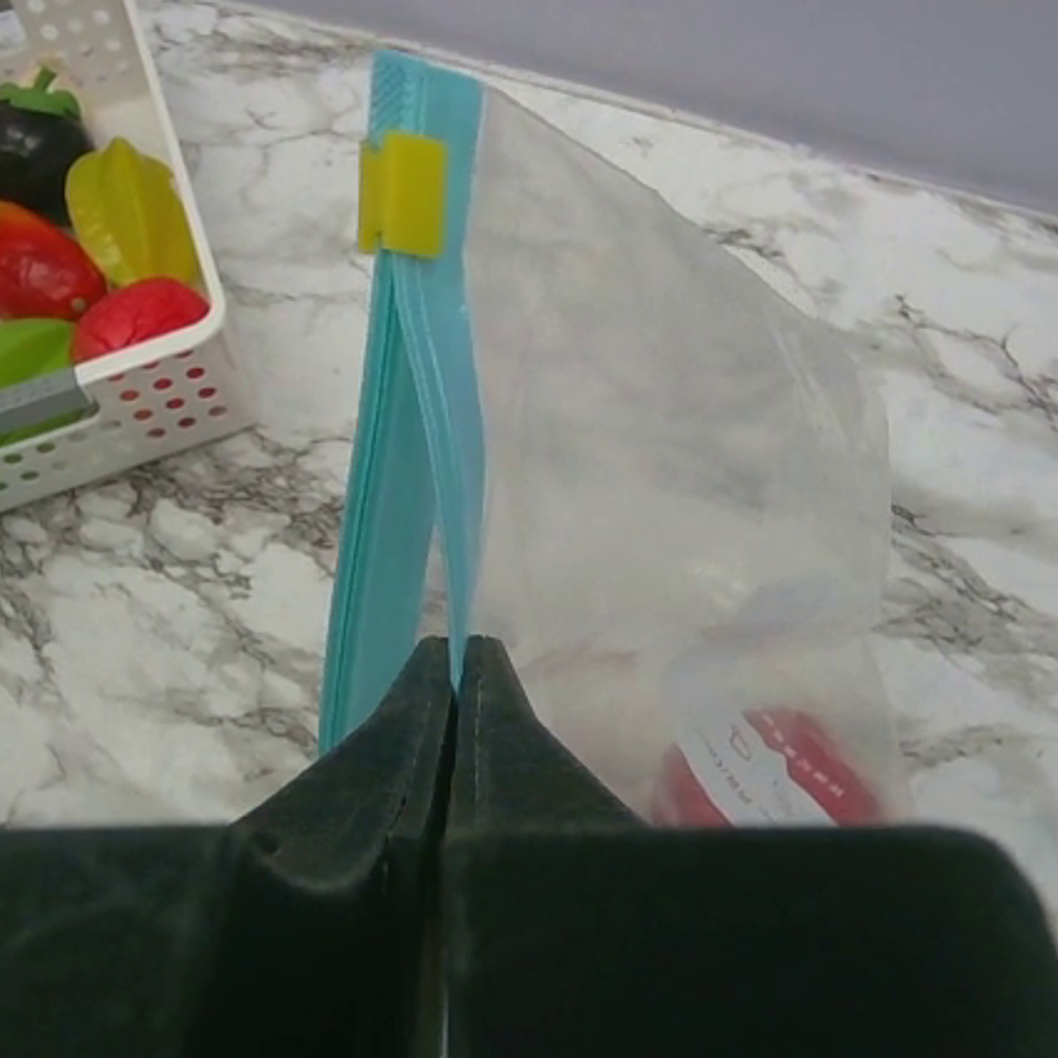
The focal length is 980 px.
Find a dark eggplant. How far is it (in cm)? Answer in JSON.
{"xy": [26, 140], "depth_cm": 49.6}
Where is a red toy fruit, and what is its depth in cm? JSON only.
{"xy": [3, 252], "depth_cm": 47.0}
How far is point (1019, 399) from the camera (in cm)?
45.2
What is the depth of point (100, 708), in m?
0.409
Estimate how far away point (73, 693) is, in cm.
41.2
